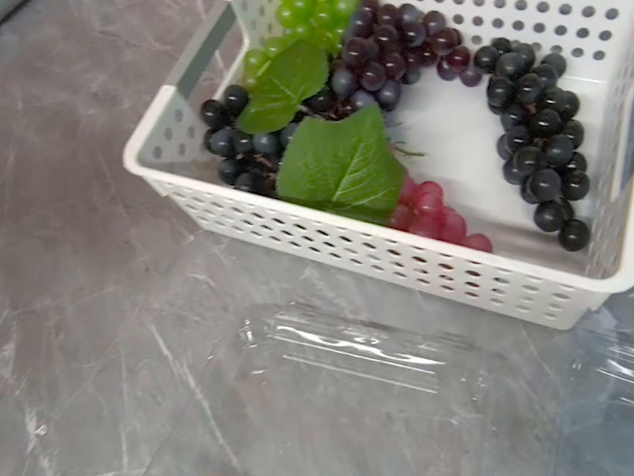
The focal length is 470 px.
3D dist the white perforated basket at [437, 281] to pixel [329, 38] - 21.0 centimetres.
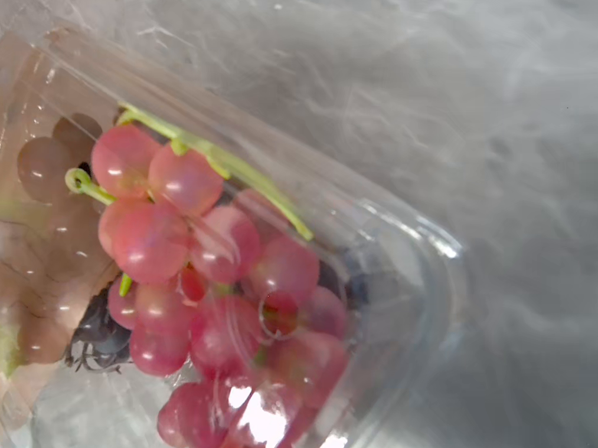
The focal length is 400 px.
3D dist pixel [342, 143] to pixel [525, 68] - 5.4 centimetres.
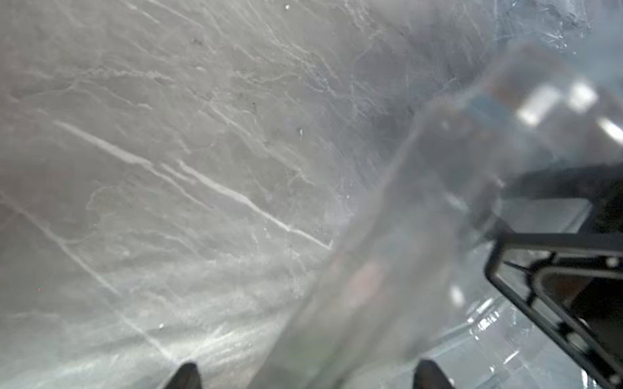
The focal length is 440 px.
3D dist pixel [127, 241] to pixel [79, 133] - 3.6 centimetres.
